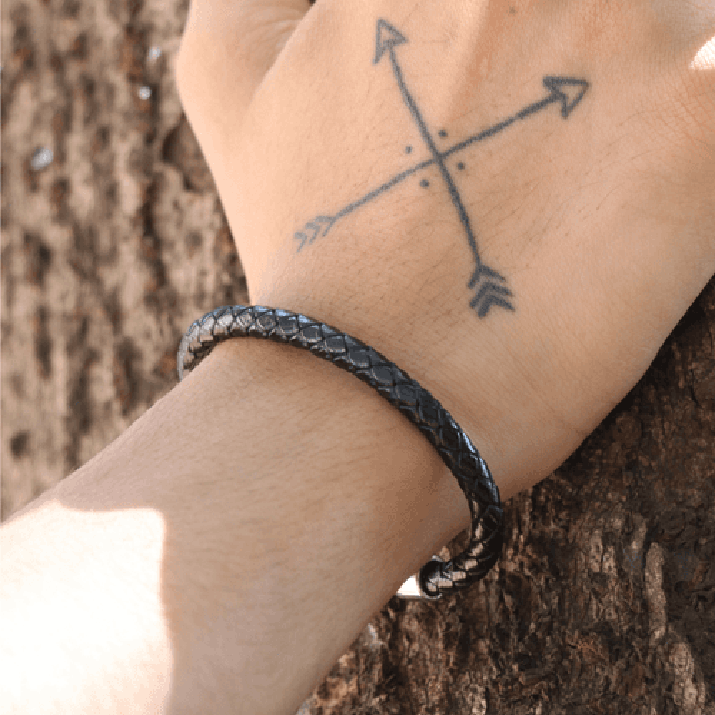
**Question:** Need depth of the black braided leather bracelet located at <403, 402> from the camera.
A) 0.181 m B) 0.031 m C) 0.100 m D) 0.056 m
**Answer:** A)

